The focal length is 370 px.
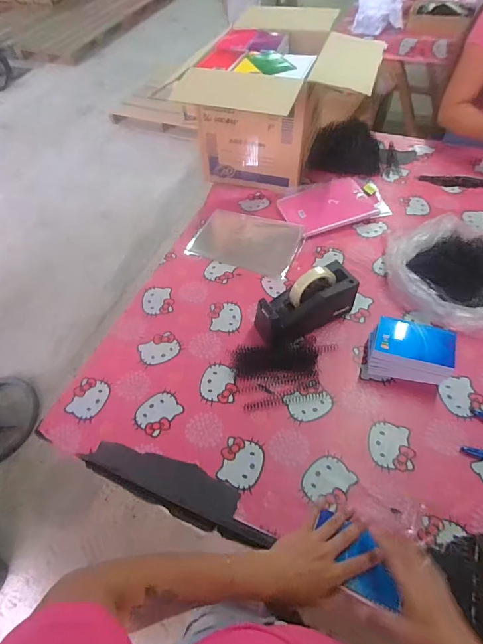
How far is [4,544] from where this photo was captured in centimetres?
140.1

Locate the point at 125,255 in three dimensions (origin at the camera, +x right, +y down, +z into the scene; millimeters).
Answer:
(-704, -403, 2254)

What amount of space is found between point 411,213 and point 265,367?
62.3 cm

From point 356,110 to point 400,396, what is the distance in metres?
2.251

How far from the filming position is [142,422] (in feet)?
2.262

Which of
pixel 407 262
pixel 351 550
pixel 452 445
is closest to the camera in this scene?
pixel 351 550

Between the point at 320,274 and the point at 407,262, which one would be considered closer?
the point at 320,274

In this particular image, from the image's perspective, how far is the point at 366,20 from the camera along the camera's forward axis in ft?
5.814

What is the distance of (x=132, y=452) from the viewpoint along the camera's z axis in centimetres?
65.8

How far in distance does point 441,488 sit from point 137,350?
2.007 ft

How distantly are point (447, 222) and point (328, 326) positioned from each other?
14.15 inches

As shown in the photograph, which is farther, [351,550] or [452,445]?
[452,445]

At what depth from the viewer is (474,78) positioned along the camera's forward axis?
103.3cm

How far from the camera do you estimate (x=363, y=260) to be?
3.006ft

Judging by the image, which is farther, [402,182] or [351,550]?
[402,182]

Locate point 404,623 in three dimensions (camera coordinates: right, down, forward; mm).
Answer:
(193, 357, 443)

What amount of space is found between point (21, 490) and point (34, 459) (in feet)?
0.416

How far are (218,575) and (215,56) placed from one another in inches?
47.60

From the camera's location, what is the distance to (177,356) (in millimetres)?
777

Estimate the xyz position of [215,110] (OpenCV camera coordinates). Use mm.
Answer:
(-66, -547, 966)

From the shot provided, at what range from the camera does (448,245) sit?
81.6 cm

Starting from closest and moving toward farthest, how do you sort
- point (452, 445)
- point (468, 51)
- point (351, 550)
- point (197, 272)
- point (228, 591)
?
point (228, 591) → point (351, 550) → point (452, 445) → point (197, 272) → point (468, 51)

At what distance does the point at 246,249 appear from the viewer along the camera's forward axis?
946 millimetres
